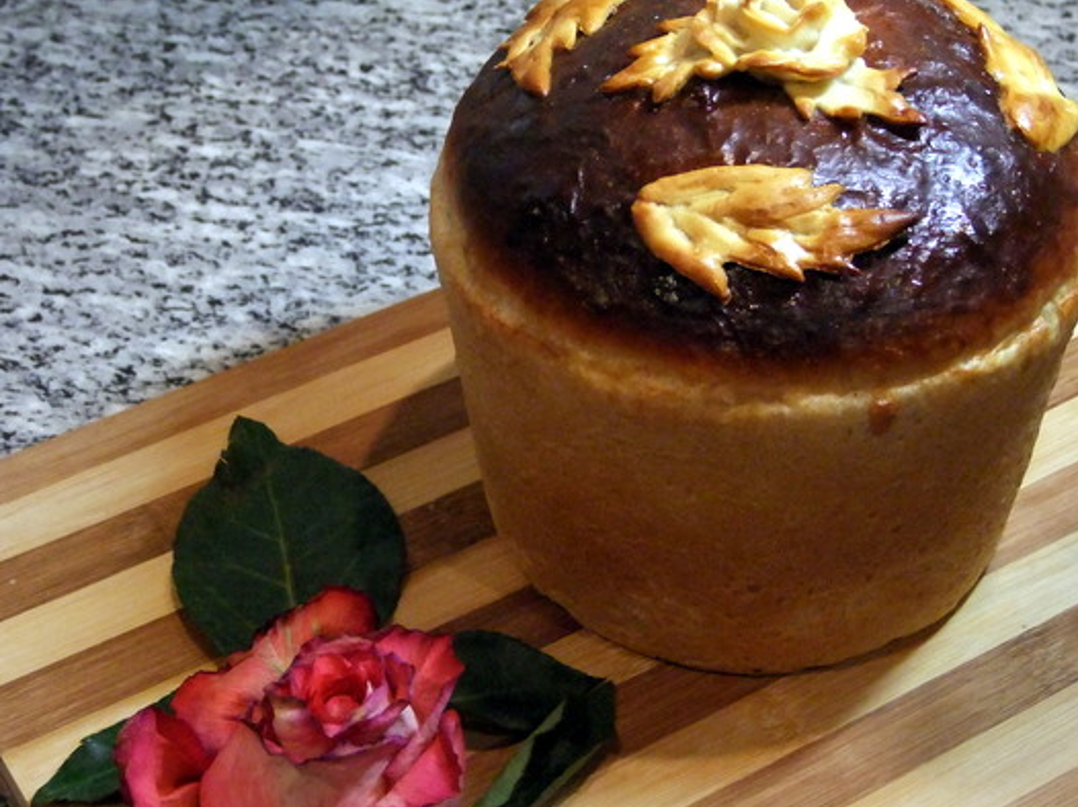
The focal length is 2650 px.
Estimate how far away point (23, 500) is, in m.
0.624
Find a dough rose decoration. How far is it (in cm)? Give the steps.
Position in the image: (773, 44)
Opposite edges: (634, 48), (913, 72)
Span in the image = √((913 - 634)² + (72 - 48)²) = 280 px
Physical span ≈ 5.8 cm
Distance from the camera = focal length × physical span / span in the image = 2650 × 5.8 / 280 = 54.9 cm
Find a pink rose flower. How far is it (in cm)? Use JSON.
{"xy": [300, 765], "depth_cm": 51.4}
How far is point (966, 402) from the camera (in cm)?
53.2
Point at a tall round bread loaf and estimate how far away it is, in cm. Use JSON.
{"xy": [757, 367], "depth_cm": 51.7}
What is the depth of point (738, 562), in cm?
55.3
